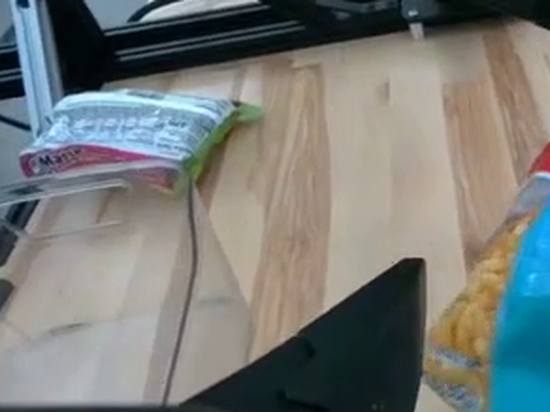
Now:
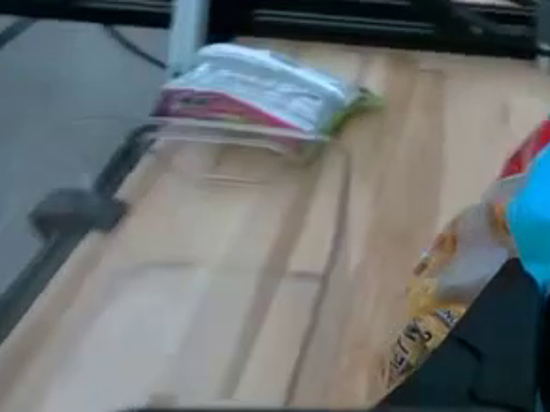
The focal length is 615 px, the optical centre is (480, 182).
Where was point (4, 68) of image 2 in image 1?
out of view
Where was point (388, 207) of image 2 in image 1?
[281, 213]
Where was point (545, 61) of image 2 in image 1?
[416, 27]
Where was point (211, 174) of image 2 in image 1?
[97, 227]
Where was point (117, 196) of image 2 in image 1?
[0, 275]
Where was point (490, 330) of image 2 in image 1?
on the gripper
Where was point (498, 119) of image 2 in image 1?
[379, 97]
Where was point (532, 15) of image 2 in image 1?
out of view
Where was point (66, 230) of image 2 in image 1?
out of view
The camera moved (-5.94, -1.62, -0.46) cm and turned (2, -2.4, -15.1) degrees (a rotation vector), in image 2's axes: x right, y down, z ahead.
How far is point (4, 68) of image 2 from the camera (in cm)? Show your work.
Same point in image 1: out of view, so can't triangulate
Depth: about 202.6 cm
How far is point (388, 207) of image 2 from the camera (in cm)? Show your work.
Same point in image 1: (281, 213)
Lens distortion: small
With the camera's turn undone = (281, 213) rotated by (-2, 2.4, 15.1) degrees = (305, 185)
Parallax in x = 305 - 388 = -83 px
Pixels from centre = 305 - 480 = -175 px
Depth = (focal length * move right - pixels from centre * move ahead) / parallax = (615 * (-5.94) - (-175) * (-0.46)) / (-83) = (-3653.1 - 80.5) / (-83) = -3733.6 / (-83) = 45.0 cm
